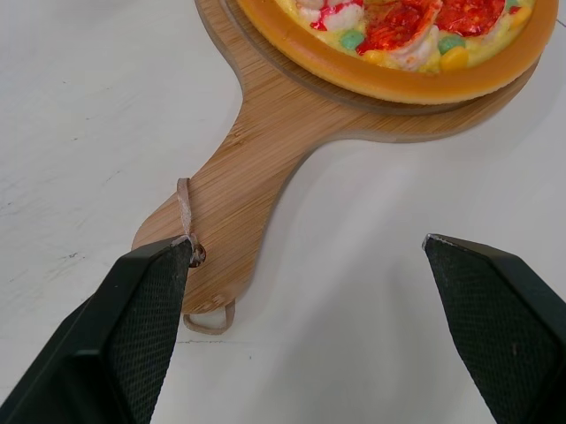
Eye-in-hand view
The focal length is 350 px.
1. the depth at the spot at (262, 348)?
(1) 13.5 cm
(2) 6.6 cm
(1) 13.5 cm
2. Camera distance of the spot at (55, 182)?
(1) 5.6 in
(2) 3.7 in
(1) 5.6 in
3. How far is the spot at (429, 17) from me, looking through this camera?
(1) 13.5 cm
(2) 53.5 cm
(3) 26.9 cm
(1) 13.5 cm
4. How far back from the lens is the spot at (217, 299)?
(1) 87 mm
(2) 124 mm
(2) 124 mm
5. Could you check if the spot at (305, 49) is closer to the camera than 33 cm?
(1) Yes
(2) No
(1) Yes
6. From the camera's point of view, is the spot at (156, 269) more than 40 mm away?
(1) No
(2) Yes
(2) Yes
